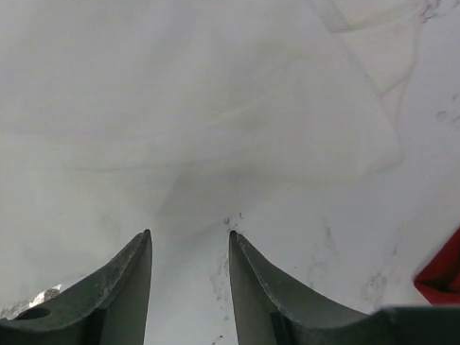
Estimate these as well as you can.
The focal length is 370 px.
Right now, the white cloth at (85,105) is 0.075 m from the gripper tips.
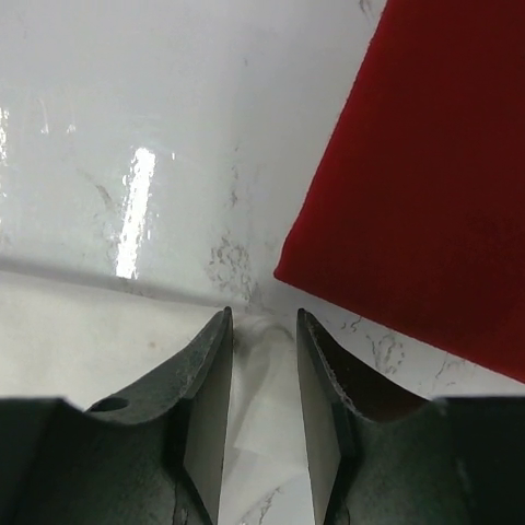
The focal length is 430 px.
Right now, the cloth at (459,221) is 0.071 m from the gripper tips.
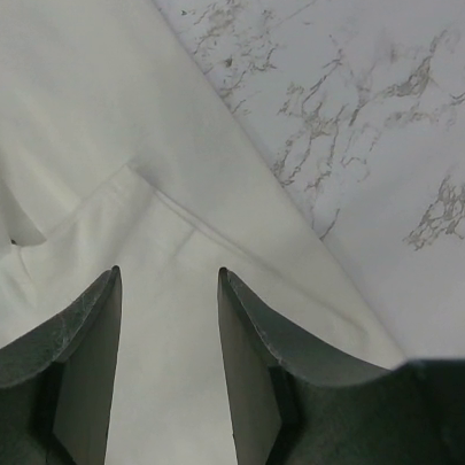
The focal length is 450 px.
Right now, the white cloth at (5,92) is 0.161 m from the gripper tips.
